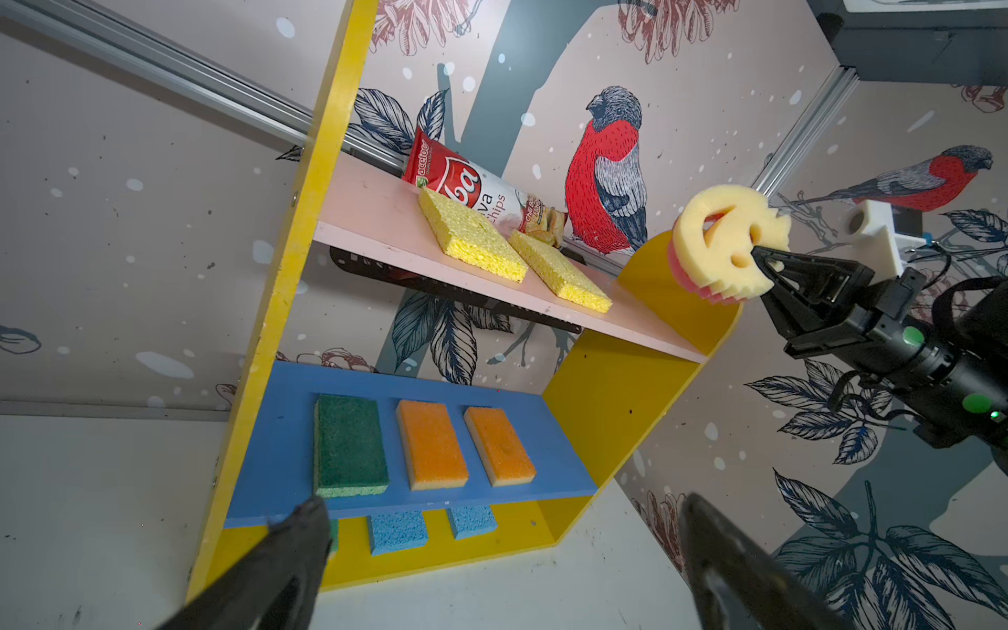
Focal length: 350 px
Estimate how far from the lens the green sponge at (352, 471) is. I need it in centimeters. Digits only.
36.9
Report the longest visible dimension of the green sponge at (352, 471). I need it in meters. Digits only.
0.113
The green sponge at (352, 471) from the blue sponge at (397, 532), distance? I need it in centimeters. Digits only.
16.9
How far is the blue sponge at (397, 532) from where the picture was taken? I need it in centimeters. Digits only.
48.1
